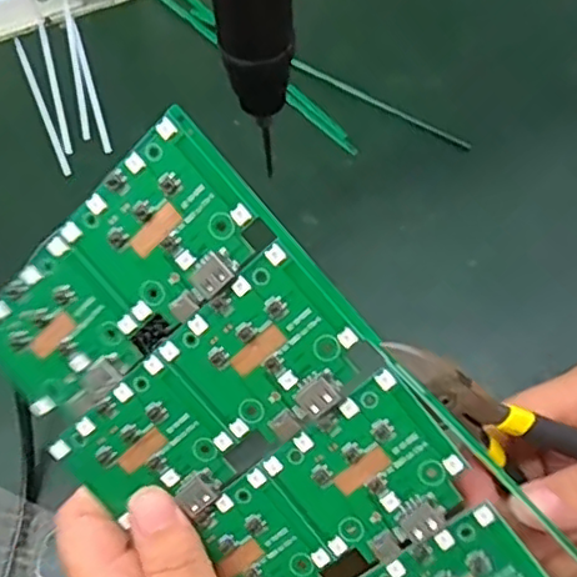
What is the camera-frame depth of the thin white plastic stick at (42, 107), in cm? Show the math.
Edge pixels: (16, 37), (70, 176)
Physical span across the line of sight: about 9.7 cm
Apparent span = sqrt((70 - 16)^2 + (176 - 37)^2) = 149 px
Focal length: about 700 px
Distance = focal length * physical span / apparent span = 700 * 9.7 / 149 = 45.6 cm
